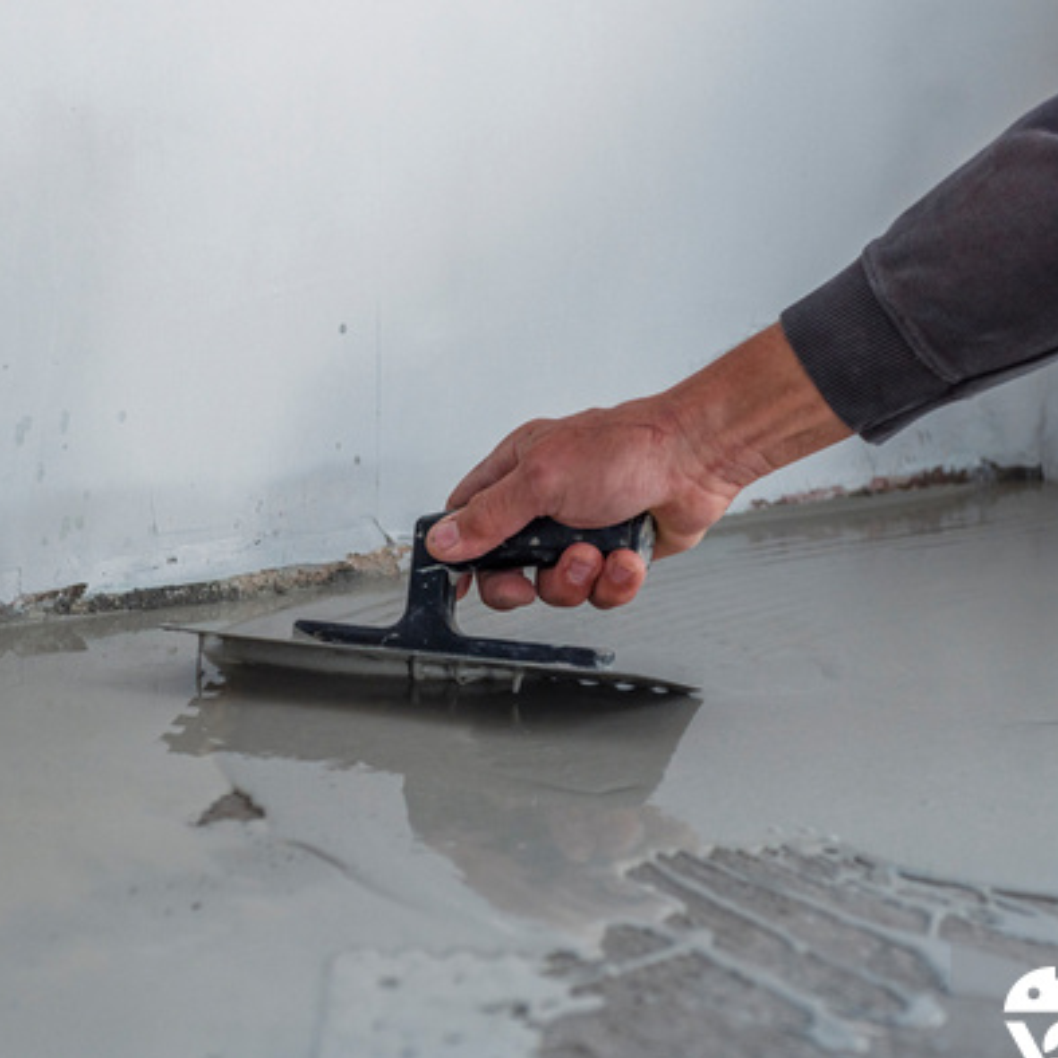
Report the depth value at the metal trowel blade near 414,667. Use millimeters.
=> Somewhere near 1434 mm.
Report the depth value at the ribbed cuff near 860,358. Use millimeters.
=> Somewhere near 1258 mm.
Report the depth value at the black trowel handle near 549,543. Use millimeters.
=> Somewhere near 1330 mm.
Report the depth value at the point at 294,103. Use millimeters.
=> Somewhere near 1593 mm.
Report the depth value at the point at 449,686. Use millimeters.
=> Somewhere near 1432 mm.
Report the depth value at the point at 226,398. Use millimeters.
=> Somewhere near 1613 mm.
